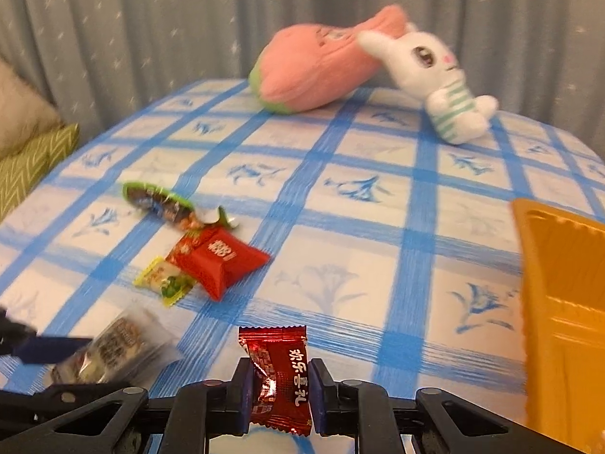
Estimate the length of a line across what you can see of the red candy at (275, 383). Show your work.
True size ≈ 4.2 cm
Edges: (272, 327), (278, 431)
Size in pixels = √((278 − 272)² + (431 − 327)²) = 104 px
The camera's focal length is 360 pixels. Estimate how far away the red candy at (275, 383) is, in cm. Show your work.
Distance from the camera = focal length × true size ÷ size in pixels = 360 × 4.2 ÷ 104 = 14.5 cm
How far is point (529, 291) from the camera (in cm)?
15.6
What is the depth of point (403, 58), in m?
0.339
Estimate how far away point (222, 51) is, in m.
0.656
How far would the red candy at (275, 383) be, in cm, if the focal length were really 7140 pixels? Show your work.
Distance from the camera = focal length × true size ÷ size in pixels = 7140 × 4.2 ÷ 104 = 288.3 cm
